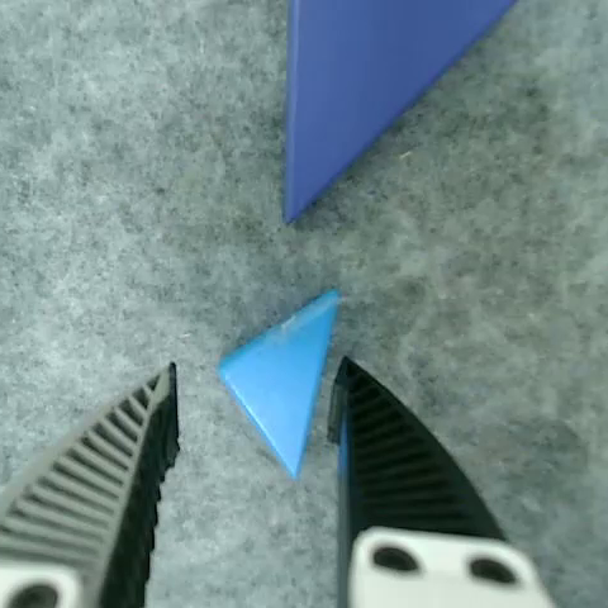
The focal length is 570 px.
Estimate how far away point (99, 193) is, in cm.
13.6
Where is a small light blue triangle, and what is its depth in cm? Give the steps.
Pixel: (284, 381)
Endpoints: (222, 361), (319, 384)
Span in pixels = √((319 − 222)² + (384 − 361)²) = 100 px
Physical span ≈ 2.4 cm
Depth = focal length × physical span ÷ span in pixels = 570 × 2.4 ÷ 100 = 13.7 cm
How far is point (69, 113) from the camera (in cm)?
13.2
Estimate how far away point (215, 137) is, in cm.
13.3
